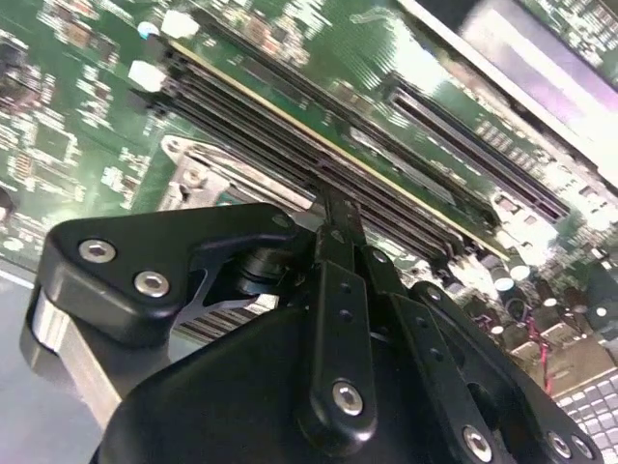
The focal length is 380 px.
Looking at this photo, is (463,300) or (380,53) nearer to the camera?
(380,53)

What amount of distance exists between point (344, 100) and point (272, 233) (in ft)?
0.221

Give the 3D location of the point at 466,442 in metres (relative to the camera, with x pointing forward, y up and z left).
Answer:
(0.064, -0.036, -0.027)

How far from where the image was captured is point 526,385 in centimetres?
9.1

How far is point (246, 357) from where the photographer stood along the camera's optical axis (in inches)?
2.75

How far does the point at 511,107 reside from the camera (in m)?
0.072

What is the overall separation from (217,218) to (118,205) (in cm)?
10.7

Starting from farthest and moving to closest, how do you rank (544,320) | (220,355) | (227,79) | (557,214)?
1. (544,320)
2. (557,214)
3. (227,79)
4. (220,355)

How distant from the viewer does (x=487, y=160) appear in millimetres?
144

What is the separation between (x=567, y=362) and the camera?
18.9cm

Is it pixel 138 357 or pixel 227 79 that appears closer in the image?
pixel 138 357

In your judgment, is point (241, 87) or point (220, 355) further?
point (241, 87)

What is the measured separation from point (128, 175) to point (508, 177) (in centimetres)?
16.0

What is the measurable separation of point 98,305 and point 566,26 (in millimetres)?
157

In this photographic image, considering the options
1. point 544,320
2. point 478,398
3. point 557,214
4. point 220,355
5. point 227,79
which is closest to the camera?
point 220,355

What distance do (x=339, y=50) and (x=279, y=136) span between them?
3.9 cm

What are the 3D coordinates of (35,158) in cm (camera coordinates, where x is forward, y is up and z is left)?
(17.0, 3.2, 12.2)

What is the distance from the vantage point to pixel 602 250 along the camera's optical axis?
177 mm

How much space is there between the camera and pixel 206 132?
0.515ft

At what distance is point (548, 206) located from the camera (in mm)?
152

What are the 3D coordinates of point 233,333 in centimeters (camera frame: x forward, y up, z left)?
(7.5, -2.0, 1.5)

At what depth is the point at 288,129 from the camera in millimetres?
150

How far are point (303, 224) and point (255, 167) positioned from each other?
0.049m
